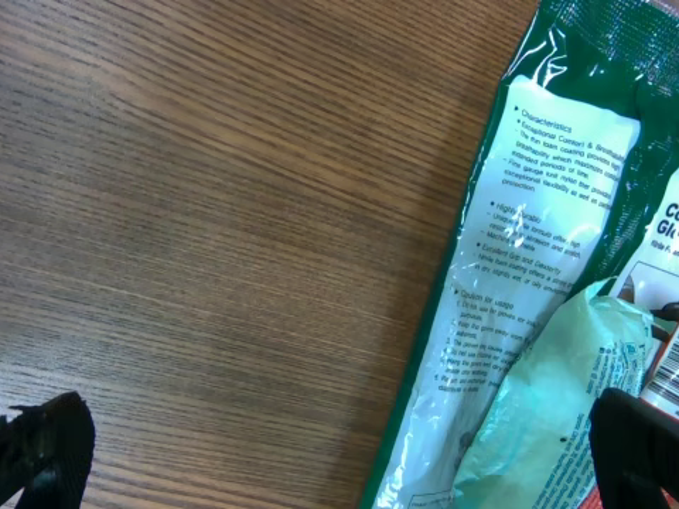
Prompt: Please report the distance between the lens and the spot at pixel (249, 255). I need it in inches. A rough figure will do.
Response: 6

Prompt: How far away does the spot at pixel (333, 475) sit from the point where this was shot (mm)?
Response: 187

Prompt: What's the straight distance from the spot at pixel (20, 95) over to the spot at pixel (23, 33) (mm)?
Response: 18

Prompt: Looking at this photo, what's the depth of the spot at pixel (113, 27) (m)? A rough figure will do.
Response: 0.14

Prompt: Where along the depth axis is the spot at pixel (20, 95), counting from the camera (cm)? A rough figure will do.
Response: 14

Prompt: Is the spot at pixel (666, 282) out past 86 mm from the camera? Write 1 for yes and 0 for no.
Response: 1

